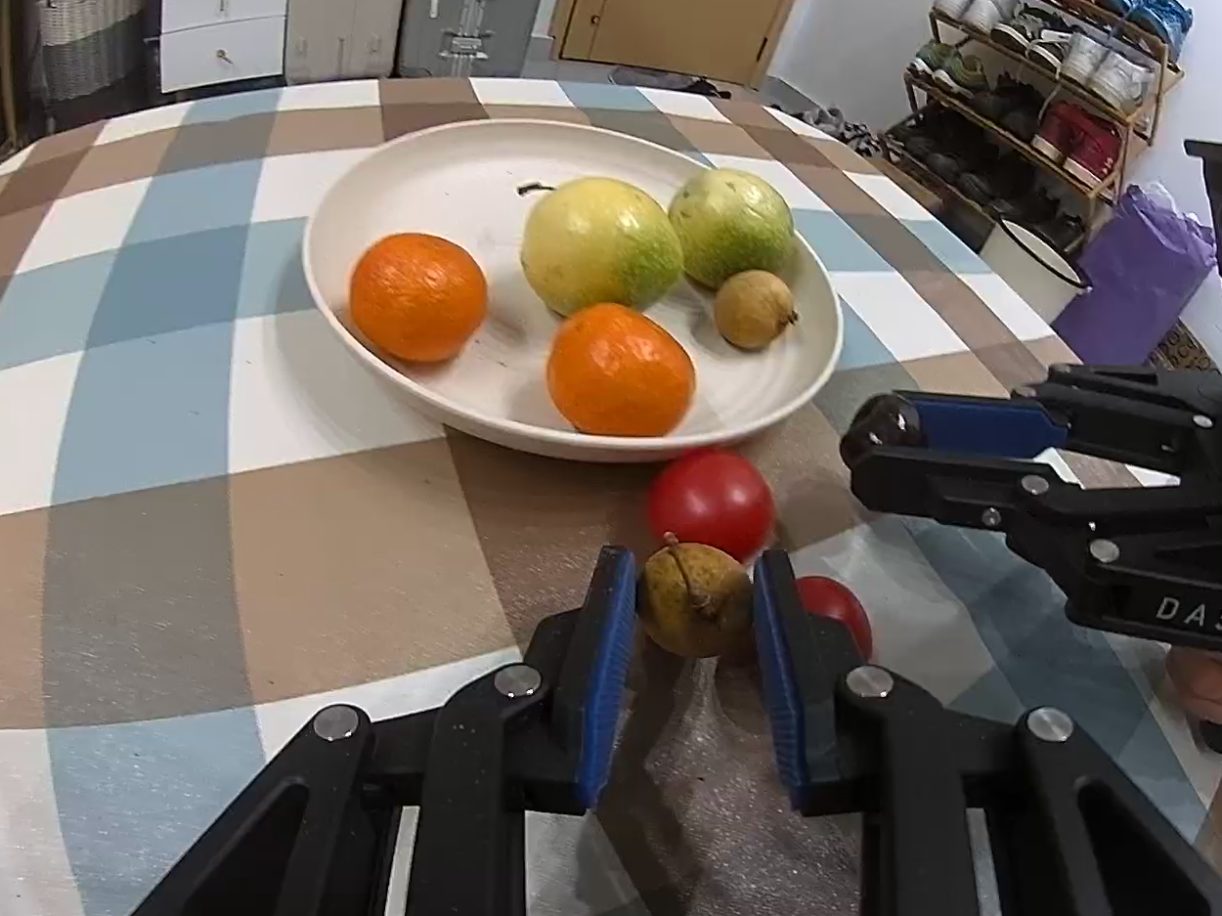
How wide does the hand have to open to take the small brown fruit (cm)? 3.1 centimetres
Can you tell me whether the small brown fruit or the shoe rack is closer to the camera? The small brown fruit
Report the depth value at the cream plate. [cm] 21.2 centimetres
